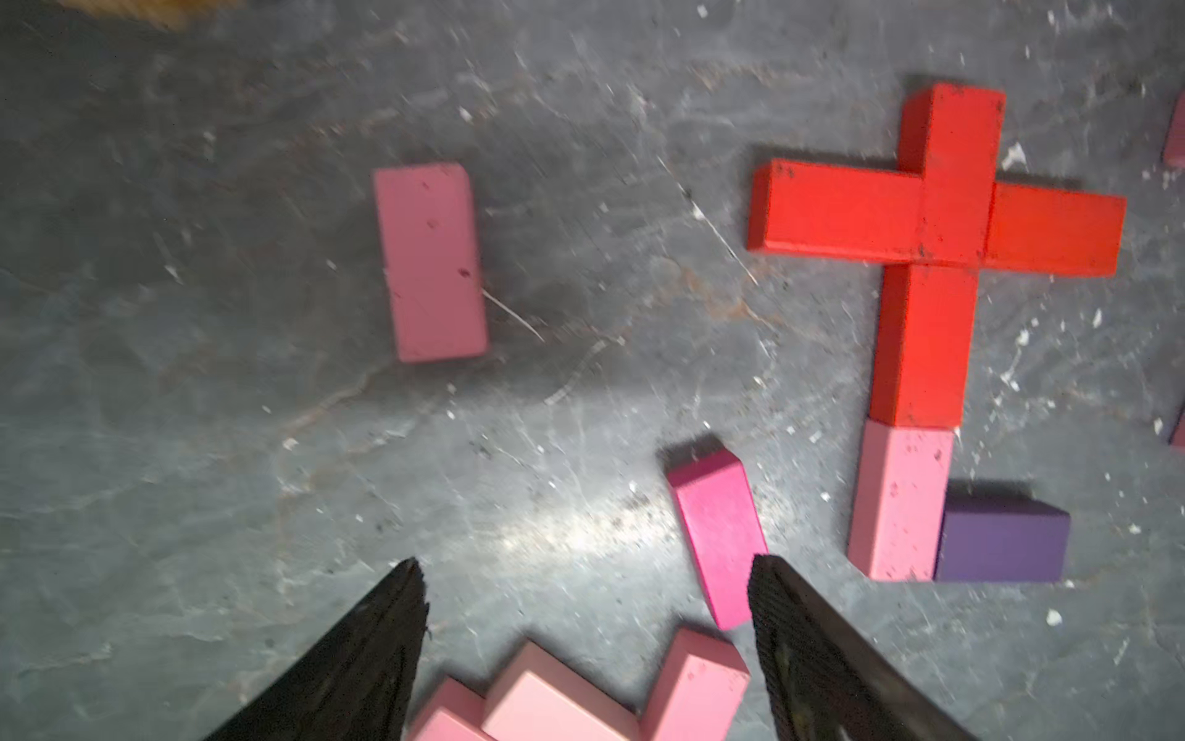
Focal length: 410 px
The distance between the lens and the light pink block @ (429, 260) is 13.9 cm.
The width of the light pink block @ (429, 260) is 3.1 cm.
